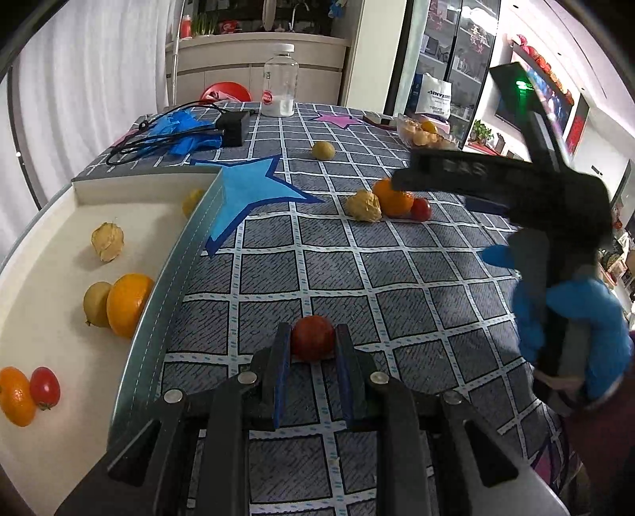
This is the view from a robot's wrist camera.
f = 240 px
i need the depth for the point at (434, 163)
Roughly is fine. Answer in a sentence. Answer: The depth of the point at (434, 163) is 11 centimetres.
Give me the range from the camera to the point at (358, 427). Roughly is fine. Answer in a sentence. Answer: The point at (358, 427) has a depth from the camera of 6 centimetres.
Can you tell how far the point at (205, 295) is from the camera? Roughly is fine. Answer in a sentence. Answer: From where the picture was taken, the point at (205, 295) is about 14 centimetres away.
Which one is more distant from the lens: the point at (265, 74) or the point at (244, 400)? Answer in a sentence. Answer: Seen from the camera, of the point at (265, 74) and the point at (244, 400) the further one is the point at (265, 74).
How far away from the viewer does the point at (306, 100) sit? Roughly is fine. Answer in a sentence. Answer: The z-distance from the camera to the point at (306, 100) is 126 centimetres.
